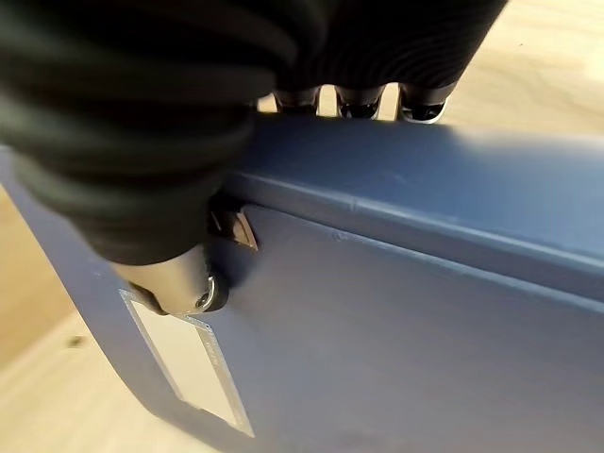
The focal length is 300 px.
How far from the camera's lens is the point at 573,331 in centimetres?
6.6

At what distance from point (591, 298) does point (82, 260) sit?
170 millimetres

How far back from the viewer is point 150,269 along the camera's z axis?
0.267ft

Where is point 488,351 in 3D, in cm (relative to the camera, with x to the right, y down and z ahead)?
(5.2, 2.8, 7.7)

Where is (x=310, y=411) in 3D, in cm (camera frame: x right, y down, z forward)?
(1.0, 7.1, 12.5)

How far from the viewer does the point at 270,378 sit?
0.126 meters

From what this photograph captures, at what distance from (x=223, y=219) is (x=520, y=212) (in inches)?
2.77

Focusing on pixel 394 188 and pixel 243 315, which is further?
pixel 243 315

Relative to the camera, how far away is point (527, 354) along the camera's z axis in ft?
0.240

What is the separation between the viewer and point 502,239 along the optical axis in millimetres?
65

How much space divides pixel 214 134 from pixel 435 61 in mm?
55

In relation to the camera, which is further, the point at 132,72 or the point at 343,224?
the point at 343,224

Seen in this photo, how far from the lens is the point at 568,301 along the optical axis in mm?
64

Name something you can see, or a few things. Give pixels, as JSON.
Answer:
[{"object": "pale blank label", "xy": [194, 363]}]

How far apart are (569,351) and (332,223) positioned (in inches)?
2.45

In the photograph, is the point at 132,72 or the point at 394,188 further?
the point at 394,188

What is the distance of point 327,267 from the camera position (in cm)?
8.0

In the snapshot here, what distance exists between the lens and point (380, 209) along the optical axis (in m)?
0.069
